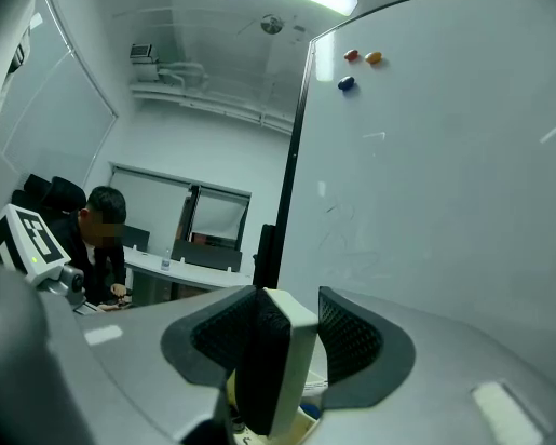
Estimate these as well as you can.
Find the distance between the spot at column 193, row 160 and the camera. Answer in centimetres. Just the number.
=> 202.7
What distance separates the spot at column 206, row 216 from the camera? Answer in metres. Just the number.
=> 2.247
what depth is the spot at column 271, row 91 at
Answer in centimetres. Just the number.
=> 201.6
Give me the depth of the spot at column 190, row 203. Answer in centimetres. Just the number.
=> 218.2
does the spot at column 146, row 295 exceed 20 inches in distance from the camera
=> yep
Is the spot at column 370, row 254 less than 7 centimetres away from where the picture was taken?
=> nope
